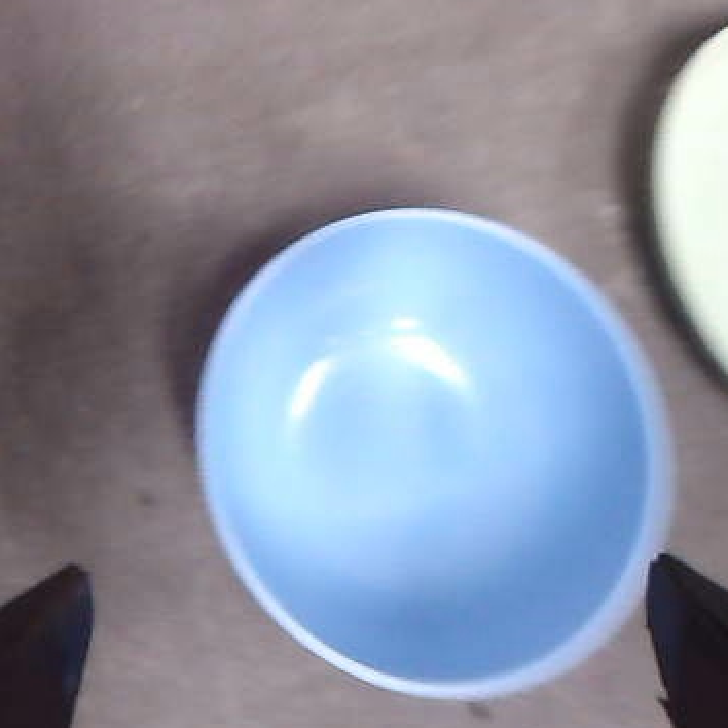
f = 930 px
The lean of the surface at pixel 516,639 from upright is 28 degrees.
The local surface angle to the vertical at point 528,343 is 31 degrees.
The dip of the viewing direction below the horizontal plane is 70 degrees.
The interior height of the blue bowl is 0.05 m.
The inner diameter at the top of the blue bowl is 0.13 m.
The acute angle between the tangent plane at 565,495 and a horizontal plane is 56 degrees.
